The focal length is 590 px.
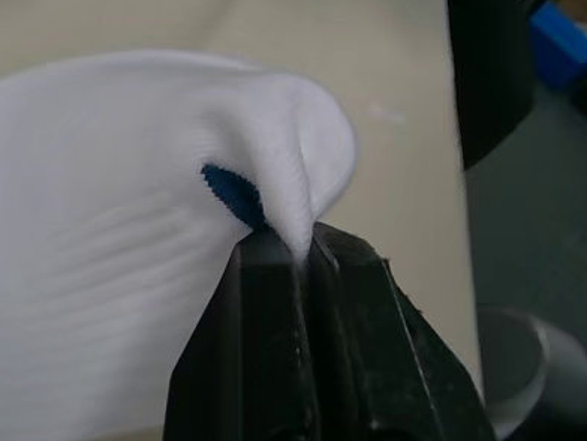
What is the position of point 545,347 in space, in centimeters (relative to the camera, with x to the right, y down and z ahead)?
(14.7, 7.4, 36.5)

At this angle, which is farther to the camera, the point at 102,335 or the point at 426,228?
the point at 426,228

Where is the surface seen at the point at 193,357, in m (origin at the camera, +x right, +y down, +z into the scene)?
(-0.011, 0.016, 0.068)

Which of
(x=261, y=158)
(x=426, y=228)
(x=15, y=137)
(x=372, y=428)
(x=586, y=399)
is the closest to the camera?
(x=372, y=428)

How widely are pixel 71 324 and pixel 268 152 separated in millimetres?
54

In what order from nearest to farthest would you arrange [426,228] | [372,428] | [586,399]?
[372,428]
[426,228]
[586,399]

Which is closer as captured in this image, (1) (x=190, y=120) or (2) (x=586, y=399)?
(1) (x=190, y=120)

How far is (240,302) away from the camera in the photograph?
7.0 cm

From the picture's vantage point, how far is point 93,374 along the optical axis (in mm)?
107

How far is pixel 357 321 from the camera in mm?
69

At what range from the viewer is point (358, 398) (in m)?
0.061

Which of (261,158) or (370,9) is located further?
(370,9)

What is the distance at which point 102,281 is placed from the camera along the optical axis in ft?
0.362

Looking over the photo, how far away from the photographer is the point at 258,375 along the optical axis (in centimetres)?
6.2

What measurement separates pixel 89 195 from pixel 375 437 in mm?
79

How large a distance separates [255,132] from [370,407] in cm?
4.3

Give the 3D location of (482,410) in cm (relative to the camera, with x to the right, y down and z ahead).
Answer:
(2.0, 2.0, 6.5)

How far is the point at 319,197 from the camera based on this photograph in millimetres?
98

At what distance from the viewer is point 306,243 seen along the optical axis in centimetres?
8.1

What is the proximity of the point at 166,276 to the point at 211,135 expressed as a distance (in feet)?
0.095

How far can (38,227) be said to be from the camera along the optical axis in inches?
4.60

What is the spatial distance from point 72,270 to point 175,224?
0.079 feet
